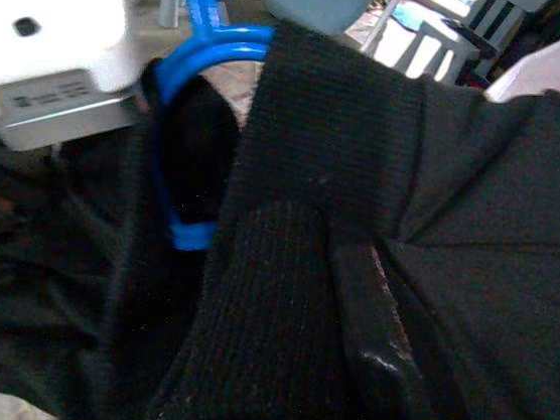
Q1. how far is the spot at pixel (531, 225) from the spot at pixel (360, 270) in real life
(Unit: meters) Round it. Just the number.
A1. 0.05

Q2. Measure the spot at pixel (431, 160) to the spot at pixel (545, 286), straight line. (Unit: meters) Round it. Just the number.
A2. 0.04

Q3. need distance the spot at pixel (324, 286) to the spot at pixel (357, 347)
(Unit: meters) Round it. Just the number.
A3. 0.01

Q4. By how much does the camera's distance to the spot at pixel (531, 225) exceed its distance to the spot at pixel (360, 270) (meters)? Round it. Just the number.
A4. 0.03

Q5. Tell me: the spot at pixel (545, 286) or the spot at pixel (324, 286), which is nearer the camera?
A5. spot at pixel (324, 286)

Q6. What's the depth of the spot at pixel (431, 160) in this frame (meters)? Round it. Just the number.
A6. 0.10

